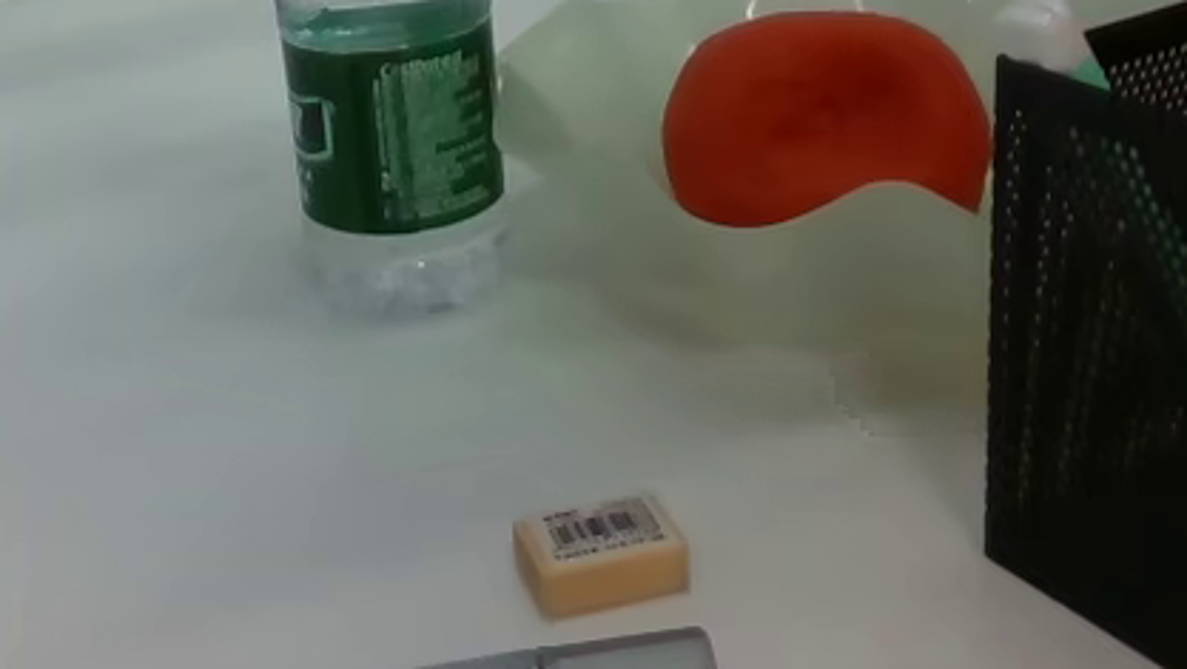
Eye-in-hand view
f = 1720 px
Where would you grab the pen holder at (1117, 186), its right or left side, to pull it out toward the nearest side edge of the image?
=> right
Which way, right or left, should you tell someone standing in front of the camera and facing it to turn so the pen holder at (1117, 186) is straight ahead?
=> left
